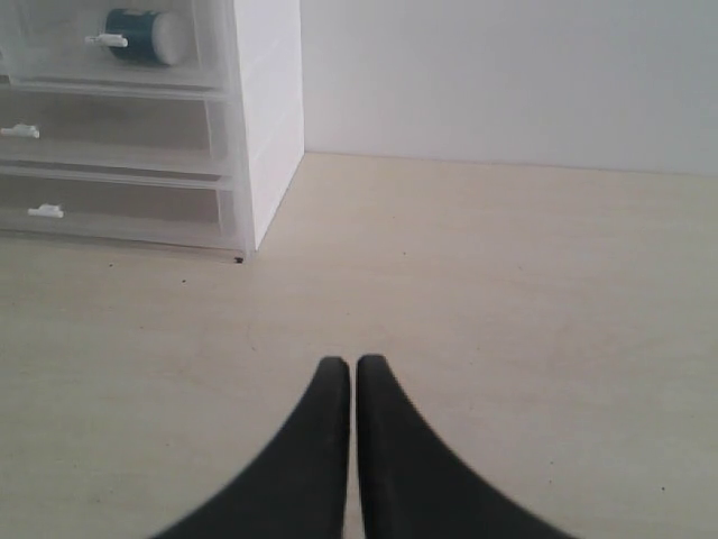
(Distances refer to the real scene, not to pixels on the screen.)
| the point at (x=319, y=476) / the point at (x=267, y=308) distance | 36cm |
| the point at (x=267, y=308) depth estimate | 43cm |
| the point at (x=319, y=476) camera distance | 7cm |
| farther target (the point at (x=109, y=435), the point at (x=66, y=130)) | The point at (x=66, y=130) |
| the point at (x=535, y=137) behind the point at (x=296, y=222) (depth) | 10cm |
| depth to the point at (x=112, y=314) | 42cm |
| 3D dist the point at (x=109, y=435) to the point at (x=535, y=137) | 53cm |
